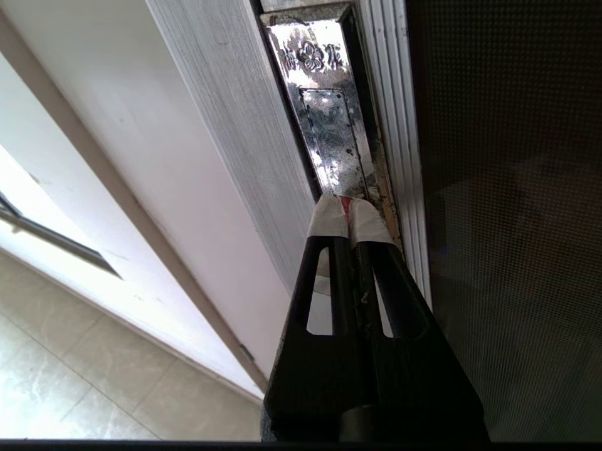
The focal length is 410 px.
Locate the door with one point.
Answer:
(567, 219)

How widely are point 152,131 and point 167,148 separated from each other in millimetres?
31

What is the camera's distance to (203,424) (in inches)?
62.62

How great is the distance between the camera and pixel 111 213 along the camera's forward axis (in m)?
0.851

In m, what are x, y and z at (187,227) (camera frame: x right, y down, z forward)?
(-0.219, 0.005, 0.785)

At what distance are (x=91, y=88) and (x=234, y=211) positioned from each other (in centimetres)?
27.7

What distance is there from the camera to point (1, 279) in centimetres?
261.8

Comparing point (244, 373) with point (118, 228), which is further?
point (244, 373)

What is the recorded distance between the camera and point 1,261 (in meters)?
2.744

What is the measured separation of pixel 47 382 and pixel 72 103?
1814 mm

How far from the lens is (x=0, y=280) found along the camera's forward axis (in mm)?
2608

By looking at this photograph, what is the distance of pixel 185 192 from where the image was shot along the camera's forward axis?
0.680 metres

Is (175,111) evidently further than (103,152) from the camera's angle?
No

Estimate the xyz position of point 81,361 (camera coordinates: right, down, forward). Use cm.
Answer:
(-107.6, 66.5, 199.6)

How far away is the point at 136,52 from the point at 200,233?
0.362 m

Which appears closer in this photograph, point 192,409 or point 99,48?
point 99,48

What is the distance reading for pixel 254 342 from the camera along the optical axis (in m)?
1.097

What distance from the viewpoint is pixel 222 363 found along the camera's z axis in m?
1.316

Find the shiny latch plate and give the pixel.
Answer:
(323, 125)
